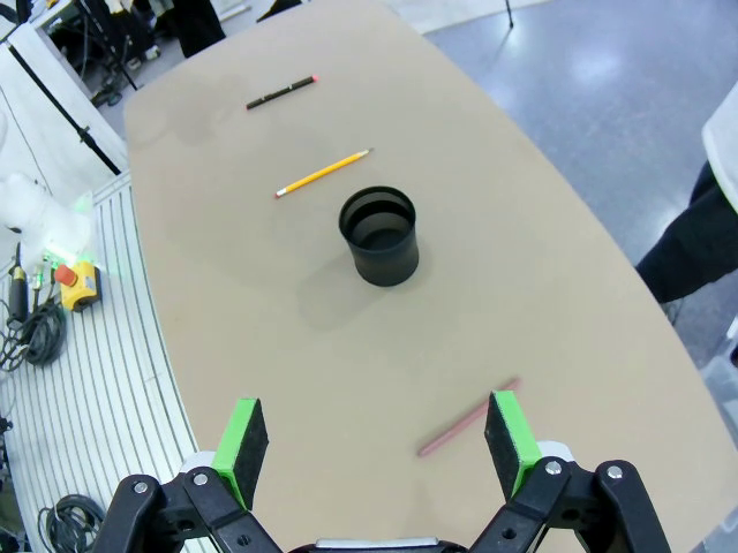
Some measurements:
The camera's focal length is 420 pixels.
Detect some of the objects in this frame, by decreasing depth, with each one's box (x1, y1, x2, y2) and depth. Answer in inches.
1. black cup: [339, 187, 419, 287]; 19.8 in
2. pink pencil: [417, 377, 520, 457]; 17.2 in

